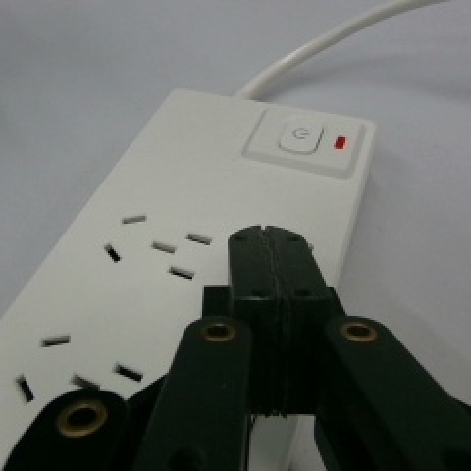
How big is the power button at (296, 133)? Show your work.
Physical size ≈ 1.3 cm
Edges: (283, 129), (318, 140)
Size in pixels = √((318 - 283)² + (140 - 129)²) = 37 px
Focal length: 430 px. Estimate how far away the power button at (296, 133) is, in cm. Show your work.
Distance from the camera = focal length × physical size / size in pixels = 430 × 1.3 / 37 = 15.1 cm
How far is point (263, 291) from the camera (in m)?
0.08
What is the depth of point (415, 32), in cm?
23.1
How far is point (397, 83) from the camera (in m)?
0.20
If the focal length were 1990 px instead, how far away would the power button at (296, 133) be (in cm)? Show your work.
Distance from the camera = focal length × physical size / size in pixels = 1990 × 1.3 / 37 = 69.9 cm
